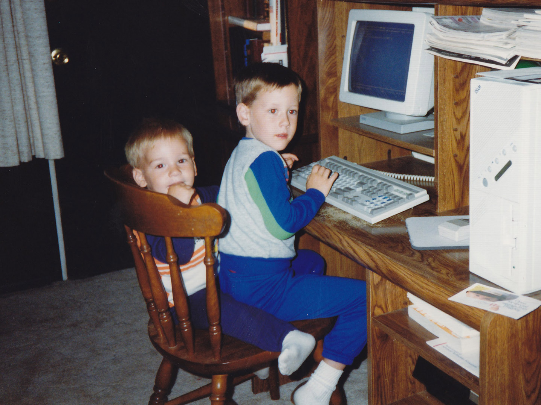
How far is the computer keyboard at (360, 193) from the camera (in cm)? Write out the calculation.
Edge pixels: (291, 179), (428, 199)
True span ≈ 37.9 cm
Apparent span = √((428 - 291)² + (199 - 179)²) = 138 px
Focal length ≈ 570 px
Depth = focal length × true span / apparent span = 570 × 37.9 / 138 = 156.5 cm
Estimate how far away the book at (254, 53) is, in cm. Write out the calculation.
Edge pixels: (251, 38), (251, 64)
True span ≈ 11.0 cm
Apparent span = 64 - 38 = 26 px
Depth = focal length × true span / apparent span = 570 × 11.0 / 26 = 241.2 cm
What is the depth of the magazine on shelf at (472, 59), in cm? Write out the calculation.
Edge pixels: (428, 52), (519, 61)
True span ≈ 20.6 cm
Apparent span = √((519 - 428)² + (61 - 52)²) = 91 px
Depth = focal length × true span / apparent span = 570 × 20.6 / 91 = 129.0 cm
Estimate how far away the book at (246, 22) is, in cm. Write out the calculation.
Edge pixels: (228, 22), (270, 26)
True span ≈ 17.9 cm
Apparent span = √((270 - 228)² + (26 - 22)²) = 42 px
Depth = focal length × true span / apparent span = 570 × 17.9 / 42 = 242.9 cm
